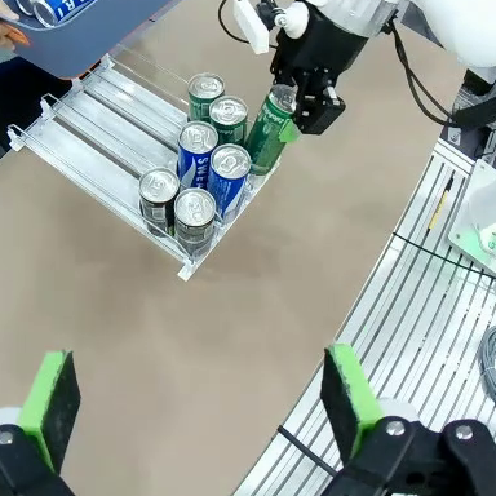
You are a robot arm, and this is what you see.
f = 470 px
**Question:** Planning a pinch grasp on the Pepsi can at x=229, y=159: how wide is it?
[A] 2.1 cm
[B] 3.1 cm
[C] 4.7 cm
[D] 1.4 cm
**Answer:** [C]

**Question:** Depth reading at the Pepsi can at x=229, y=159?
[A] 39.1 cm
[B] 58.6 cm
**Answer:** [B]

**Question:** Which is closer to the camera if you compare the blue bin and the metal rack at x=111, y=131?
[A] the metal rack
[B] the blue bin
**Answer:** [B]

